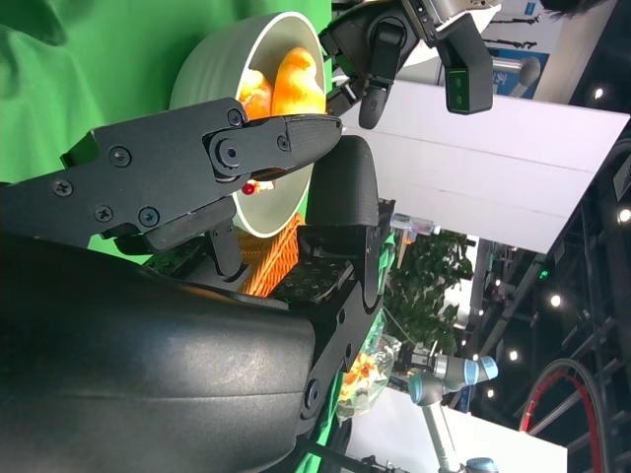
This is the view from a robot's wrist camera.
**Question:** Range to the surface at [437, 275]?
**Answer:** 4.482 m

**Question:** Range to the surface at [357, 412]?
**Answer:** 1.093 m

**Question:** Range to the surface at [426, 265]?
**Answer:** 4.497 m

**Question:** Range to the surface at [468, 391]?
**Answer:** 5.026 m

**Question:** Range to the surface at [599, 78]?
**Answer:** 4.536 m

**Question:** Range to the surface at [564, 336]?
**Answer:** 4.940 m

